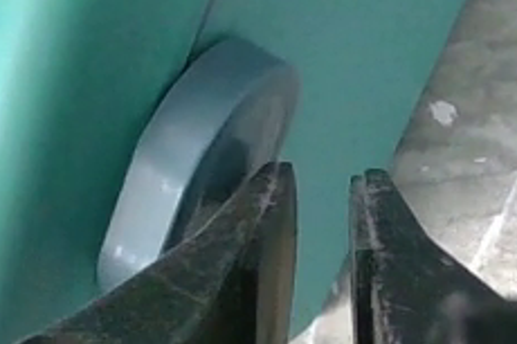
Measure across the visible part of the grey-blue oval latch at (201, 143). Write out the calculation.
True span ≈ 3.8 cm
Edges: (104, 241), (282, 63)
Span in pixels = sqrt((282 - 104)^2 + (241 - 63)^2) = 252 px
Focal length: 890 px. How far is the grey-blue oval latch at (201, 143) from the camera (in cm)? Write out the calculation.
Depth = focal length * true span / span in pixels = 890 * 3.8 / 252 = 13.4 cm
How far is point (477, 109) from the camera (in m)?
0.246
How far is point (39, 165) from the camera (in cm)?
11.8
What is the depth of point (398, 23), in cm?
20.6
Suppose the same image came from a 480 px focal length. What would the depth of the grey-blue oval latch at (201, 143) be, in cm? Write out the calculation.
Depth = focal length * true span / span in pixels = 480 * 3.8 / 252 = 7.2 cm
